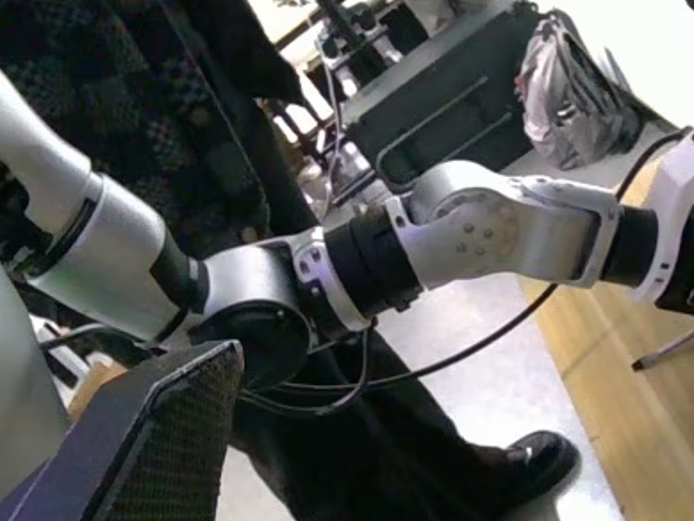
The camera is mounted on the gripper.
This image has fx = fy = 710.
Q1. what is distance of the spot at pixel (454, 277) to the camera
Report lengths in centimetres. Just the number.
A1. 40.7

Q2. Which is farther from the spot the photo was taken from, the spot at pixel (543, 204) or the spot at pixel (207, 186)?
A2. spot at pixel (207, 186)

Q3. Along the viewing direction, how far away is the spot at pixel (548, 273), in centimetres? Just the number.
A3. 41.6

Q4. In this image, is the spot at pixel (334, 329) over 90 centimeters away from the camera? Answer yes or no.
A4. No

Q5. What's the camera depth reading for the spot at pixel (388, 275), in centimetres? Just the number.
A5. 40.2

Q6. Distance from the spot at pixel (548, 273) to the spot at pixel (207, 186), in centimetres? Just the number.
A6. 41.8

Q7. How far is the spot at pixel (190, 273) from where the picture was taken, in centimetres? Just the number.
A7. 39.9

